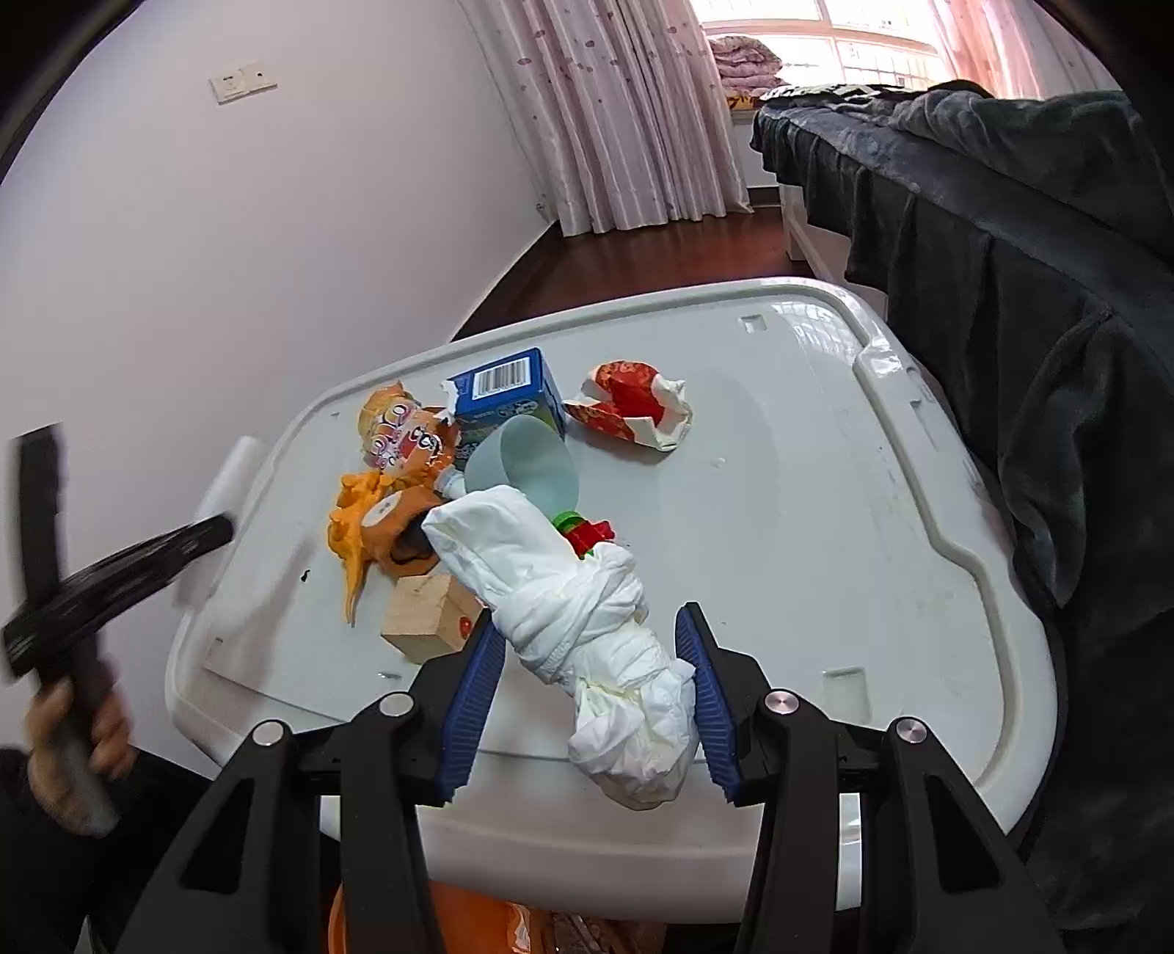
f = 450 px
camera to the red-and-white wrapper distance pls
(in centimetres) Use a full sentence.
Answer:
Seen from the camera, the red-and-white wrapper lies at a depth of 27.6 cm.
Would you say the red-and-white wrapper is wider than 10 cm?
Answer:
no
